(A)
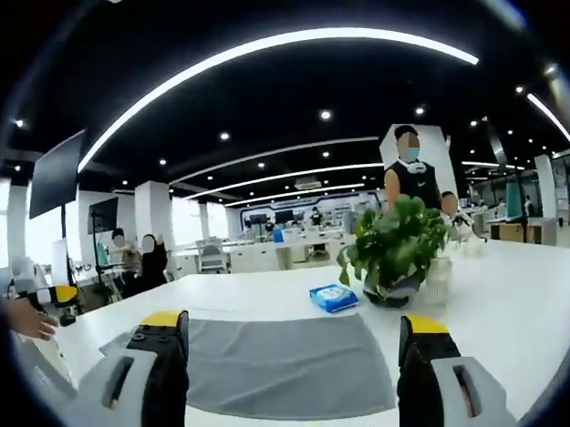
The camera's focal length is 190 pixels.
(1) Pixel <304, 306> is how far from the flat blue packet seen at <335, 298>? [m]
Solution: ~0.117m
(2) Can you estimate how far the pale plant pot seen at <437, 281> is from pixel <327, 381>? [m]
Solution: My estimate is 0.386m.
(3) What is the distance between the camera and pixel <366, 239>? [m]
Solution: 0.521m or so.
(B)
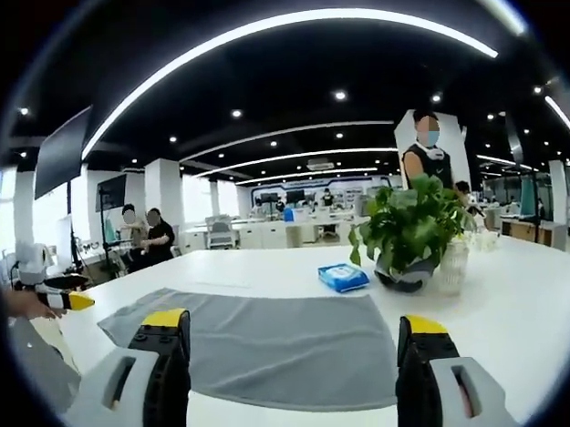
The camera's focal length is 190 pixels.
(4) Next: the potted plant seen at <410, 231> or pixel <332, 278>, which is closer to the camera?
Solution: The potted plant seen at <410, 231>.
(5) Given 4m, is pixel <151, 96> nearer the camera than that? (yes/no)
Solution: Yes.
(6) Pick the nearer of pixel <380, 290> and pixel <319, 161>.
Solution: pixel <380, 290>
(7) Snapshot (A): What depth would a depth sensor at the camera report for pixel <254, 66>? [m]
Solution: It's about 1.845m away.
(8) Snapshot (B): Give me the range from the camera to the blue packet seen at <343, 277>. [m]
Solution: Around 0.523m.
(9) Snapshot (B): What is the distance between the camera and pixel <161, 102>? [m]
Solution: Estimated at 2.199m.
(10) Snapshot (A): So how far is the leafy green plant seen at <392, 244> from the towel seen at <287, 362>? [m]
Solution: 0.370m or so.
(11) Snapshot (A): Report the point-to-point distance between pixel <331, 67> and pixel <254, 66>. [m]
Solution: Roughly 0.974m.
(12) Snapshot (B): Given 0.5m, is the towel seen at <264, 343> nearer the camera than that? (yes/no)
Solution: Yes.
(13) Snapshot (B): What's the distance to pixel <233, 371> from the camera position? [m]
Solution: I'd estimate 0.222m.
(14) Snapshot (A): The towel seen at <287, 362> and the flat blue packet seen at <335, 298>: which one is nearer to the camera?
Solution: Going with the towel.
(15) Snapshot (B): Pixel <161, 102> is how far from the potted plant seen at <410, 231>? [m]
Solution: Looks like 3.403m.
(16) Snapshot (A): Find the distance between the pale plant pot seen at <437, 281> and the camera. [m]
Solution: Approximately 0.376m.
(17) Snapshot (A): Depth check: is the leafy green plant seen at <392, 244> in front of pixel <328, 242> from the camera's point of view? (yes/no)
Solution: Yes.
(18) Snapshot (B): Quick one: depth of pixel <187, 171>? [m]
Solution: Roughly 4.849m.
